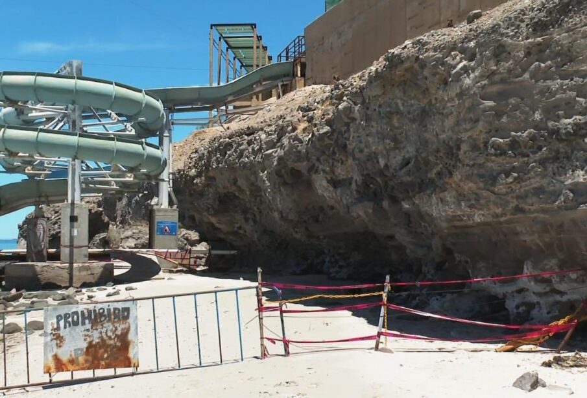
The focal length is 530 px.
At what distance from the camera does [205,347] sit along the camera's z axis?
9.05 metres

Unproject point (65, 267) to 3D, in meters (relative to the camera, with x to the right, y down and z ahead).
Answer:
(-8.17, 2.47, 19.05)

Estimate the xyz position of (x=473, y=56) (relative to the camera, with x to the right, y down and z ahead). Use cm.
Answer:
(305, -242, 900)

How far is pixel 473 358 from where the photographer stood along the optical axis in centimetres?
716

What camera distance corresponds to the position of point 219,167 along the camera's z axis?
20.7 metres

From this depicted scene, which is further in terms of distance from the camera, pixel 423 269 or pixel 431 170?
pixel 423 269

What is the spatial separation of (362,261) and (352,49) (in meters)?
7.04

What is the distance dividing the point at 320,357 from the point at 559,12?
6.20m

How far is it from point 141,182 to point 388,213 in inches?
591

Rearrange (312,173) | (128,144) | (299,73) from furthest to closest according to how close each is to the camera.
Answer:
(299,73)
(128,144)
(312,173)

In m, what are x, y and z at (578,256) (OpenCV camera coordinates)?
(4.31, 0.87, 8.01)

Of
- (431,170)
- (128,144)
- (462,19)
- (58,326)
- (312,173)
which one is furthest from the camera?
(128,144)

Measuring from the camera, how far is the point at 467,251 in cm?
1038

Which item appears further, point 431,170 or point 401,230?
point 401,230

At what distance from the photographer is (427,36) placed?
10.1 m

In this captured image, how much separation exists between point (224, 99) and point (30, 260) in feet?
44.2

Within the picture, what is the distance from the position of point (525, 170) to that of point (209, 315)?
737 centimetres

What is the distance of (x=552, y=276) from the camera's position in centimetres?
833

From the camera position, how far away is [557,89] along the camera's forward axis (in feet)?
25.7

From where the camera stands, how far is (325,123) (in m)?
13.7

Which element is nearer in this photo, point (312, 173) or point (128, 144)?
point (312, 173)

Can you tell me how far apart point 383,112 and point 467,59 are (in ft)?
8.20

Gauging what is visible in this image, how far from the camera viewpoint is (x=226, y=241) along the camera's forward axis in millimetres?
24797
